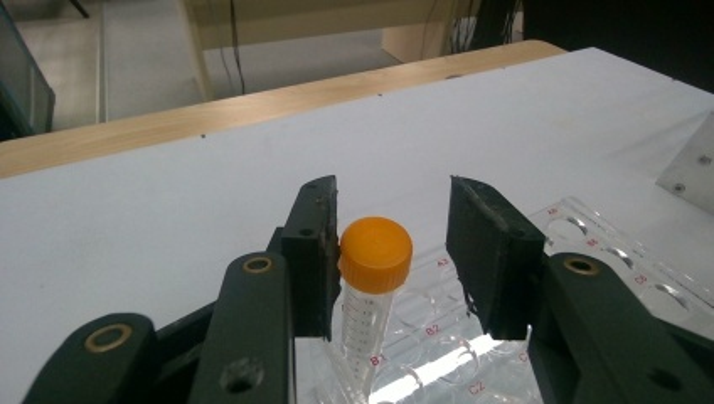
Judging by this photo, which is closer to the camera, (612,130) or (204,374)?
(204,374)

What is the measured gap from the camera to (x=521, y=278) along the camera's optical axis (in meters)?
0.078

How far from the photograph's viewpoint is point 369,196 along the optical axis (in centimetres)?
29.8

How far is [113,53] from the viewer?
2.180m

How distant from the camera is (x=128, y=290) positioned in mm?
224

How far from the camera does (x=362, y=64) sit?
7.092 ft

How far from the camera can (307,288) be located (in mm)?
78

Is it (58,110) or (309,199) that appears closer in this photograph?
(309,199)

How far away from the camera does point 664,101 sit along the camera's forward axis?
0.448 meters

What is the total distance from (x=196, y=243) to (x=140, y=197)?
0.073 metres

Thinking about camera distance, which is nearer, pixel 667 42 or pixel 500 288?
pixel 500 288

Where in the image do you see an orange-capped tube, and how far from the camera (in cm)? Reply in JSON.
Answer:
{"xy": [374, 292], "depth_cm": 10.2}

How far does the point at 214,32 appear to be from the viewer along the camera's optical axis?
1.355 metres

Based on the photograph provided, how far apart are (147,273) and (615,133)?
45.3cm

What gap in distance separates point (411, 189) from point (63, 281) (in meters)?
0.250

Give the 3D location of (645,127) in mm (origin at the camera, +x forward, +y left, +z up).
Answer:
(400, -319, 83)

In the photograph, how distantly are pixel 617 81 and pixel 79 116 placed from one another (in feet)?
6.486

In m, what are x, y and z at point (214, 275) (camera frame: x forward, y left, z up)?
(0.235, 0.092, -0.047)
